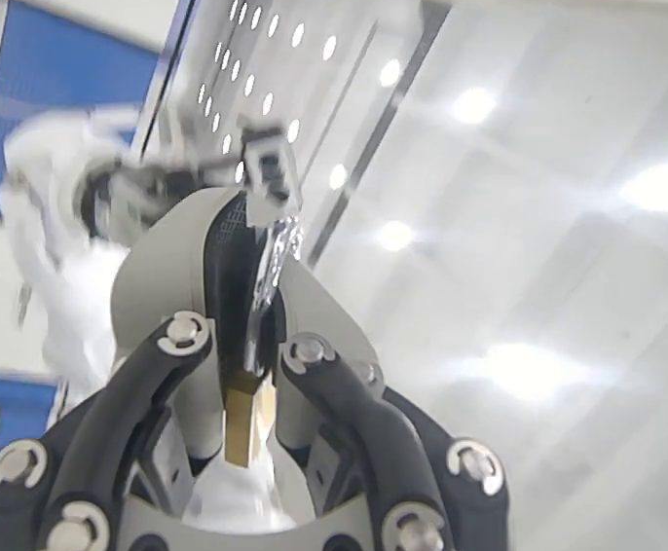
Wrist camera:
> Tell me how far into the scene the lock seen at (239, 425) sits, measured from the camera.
0.11 m
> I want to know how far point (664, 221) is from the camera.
3.67 m
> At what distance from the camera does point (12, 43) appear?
2.30 m
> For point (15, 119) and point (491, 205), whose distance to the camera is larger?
Point (491, 205)
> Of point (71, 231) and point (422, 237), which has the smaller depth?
Point (71, 231)
